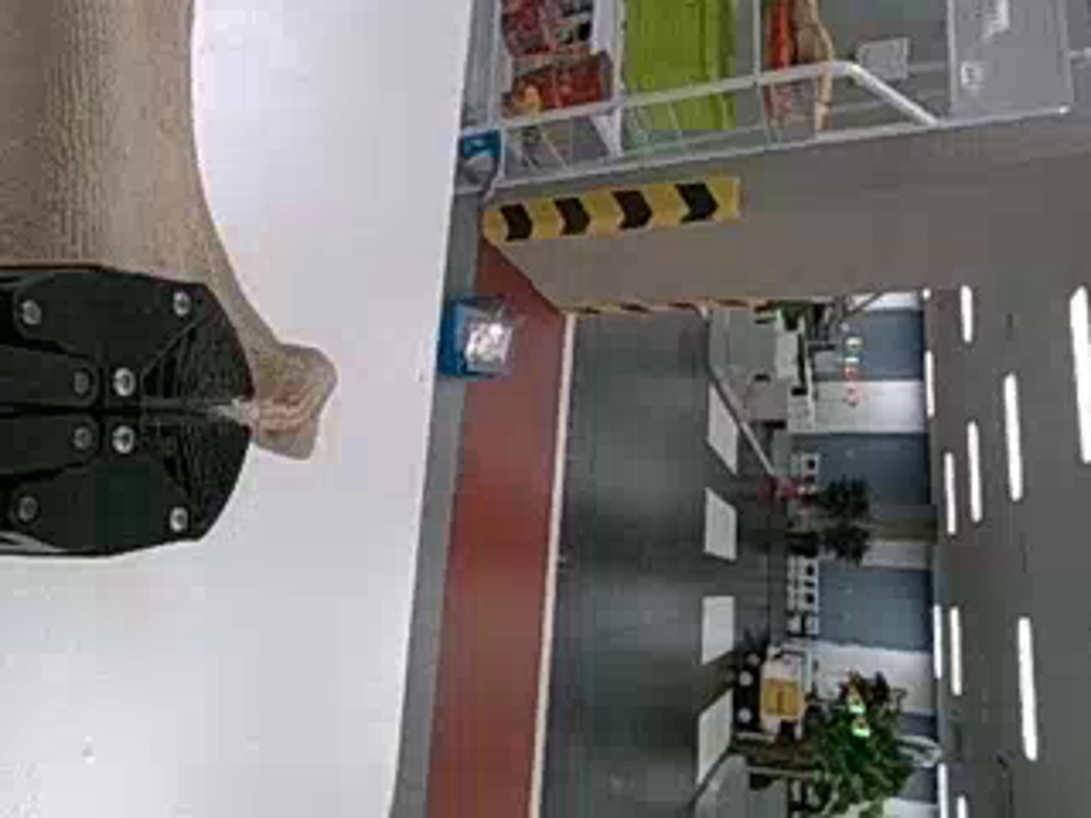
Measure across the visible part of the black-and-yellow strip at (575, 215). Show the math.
Physical span ≈ 79.4 cm
Edge pixels: (485, 227), (738, 196)
Span in pixels = √((738 - 485)² + (227 - 196)²) = 255 px
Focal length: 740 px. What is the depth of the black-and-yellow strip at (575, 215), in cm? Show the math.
Depth = focal length · physical span / span in pixels = 740 · 79.4 / 255 = 230.4 cm
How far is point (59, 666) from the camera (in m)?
0.258
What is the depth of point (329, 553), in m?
0.396
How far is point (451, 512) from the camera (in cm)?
223.3
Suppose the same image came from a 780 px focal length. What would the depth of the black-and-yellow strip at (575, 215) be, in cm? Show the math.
Depth = focal length · physical span / span in pixels = 780 · 79.4 / 255 = 242.9 cm
